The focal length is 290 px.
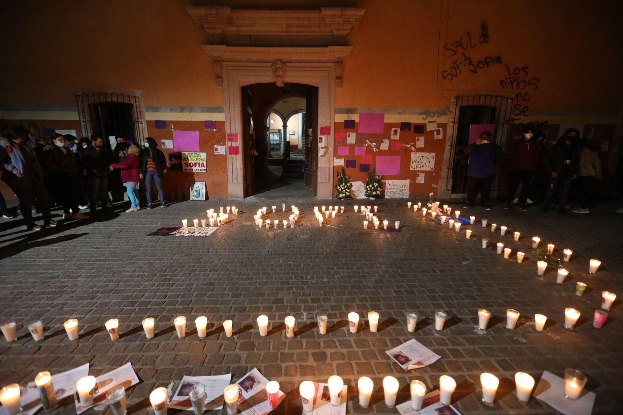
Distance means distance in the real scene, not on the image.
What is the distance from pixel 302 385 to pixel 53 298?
366cm

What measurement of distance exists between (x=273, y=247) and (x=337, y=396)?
3591 mm

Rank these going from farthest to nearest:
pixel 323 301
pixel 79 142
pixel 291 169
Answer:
pixel 291 169
pixel 79 142
pixel 323 301

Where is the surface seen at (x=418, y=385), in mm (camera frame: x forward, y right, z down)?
(2174, 792, 1312)

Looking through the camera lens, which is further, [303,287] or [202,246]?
[202,246]

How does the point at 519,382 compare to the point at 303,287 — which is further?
the point at 303,287

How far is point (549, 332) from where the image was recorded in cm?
316

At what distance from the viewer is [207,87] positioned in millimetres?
9156

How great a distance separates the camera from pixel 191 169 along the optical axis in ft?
31.5

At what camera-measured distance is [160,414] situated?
6.86ft

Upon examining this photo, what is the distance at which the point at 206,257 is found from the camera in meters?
5.14

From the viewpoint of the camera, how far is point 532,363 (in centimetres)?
271

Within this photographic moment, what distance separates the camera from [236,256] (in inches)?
203

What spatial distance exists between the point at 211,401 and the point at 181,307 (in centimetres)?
157

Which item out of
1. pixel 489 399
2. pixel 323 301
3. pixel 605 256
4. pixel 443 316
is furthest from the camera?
pixel 605 256

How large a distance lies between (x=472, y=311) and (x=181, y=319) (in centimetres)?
334

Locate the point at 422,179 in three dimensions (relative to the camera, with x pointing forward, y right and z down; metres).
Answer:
(10.02, 3.79, -0.94)

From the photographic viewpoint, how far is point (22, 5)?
27.6 feet

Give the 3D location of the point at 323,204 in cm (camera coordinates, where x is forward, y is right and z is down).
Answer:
(913, 37, -10)

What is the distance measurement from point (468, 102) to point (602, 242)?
5.55m

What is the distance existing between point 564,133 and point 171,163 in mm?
11687

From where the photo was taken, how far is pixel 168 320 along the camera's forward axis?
3.35 m
